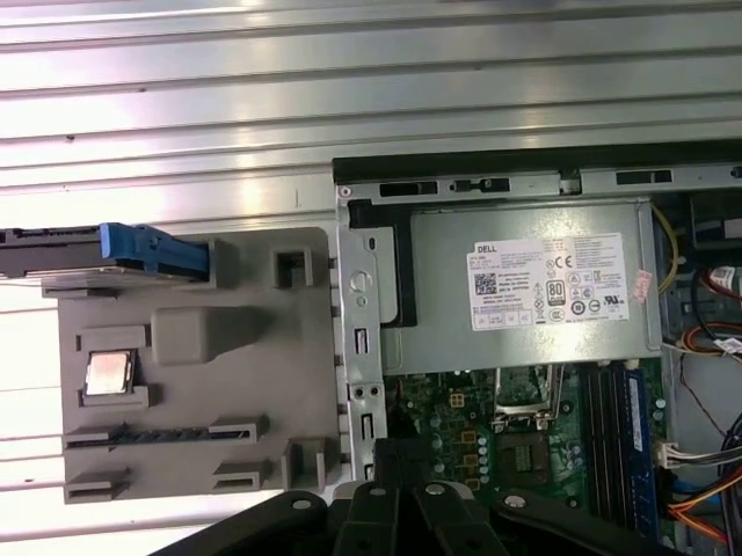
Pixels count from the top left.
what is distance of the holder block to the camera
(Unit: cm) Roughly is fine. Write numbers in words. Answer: twenty-three centimetres
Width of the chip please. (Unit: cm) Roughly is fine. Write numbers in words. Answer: four centimetres
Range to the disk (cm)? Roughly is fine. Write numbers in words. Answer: twenty-two centimetres
